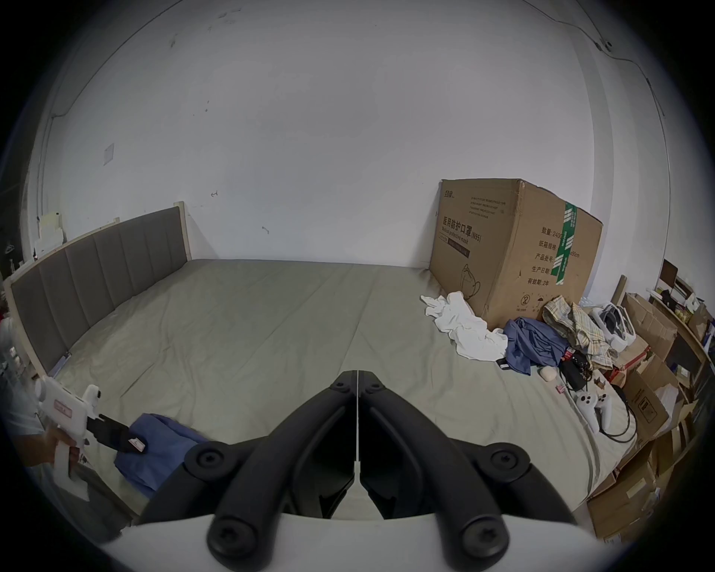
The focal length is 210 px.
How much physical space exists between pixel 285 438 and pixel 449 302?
739 mm

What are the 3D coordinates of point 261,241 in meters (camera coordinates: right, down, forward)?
(-0.543, -0.255, 1.105)

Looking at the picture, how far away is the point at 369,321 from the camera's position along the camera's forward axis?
64.9cm

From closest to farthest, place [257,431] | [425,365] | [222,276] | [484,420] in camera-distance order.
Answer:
[257,431] < [484,420] < [425,365] < [222,276]

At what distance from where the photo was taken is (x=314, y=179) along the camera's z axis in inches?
38.17

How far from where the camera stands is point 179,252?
997mm

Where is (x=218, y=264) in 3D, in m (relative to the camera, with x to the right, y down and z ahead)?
(-0.778, -0.125, 1.026)

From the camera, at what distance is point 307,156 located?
91.8 centimetres

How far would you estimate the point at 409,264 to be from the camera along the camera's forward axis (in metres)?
1.169

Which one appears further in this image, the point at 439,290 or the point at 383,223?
the point at 383,223

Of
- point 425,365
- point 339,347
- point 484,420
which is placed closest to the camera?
point 484,420

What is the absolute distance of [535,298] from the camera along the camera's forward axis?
0.552m

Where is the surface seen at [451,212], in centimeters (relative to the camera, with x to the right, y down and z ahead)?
(42.8, -33.8, 86.6)

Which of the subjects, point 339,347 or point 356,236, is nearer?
point 339,347

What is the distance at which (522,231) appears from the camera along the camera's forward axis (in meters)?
0.464

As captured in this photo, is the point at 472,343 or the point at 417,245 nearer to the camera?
the point at 472,343

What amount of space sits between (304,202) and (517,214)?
3.085 feet

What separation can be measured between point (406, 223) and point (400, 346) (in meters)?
0.734

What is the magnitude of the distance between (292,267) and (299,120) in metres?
0.764

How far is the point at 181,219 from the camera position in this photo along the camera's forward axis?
3.230 feet

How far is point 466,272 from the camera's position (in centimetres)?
73.1

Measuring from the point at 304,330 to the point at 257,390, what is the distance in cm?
23.4

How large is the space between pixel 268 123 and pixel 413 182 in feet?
2.702
